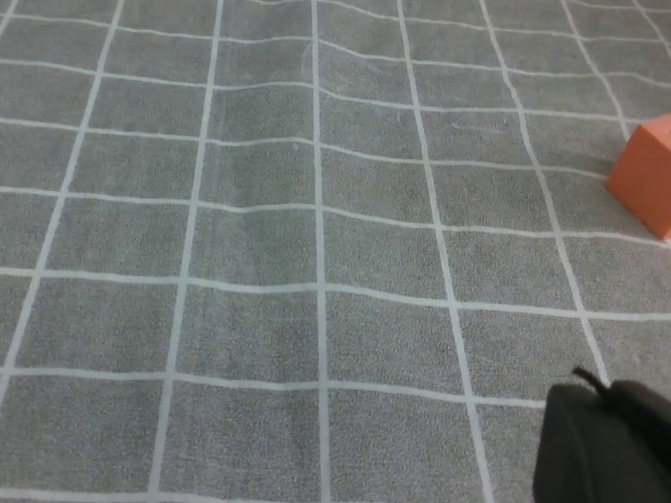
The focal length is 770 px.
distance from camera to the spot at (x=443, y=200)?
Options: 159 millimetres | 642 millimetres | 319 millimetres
319 millimetres
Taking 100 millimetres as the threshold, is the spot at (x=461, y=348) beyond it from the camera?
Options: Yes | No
Yes
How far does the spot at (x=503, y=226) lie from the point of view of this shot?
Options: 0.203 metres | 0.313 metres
0.313 metres
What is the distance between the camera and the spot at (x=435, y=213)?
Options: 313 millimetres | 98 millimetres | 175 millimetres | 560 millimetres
313 millimetres
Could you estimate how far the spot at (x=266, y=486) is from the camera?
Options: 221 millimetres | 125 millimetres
221 millimetres
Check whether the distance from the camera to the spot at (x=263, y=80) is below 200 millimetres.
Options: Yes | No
No
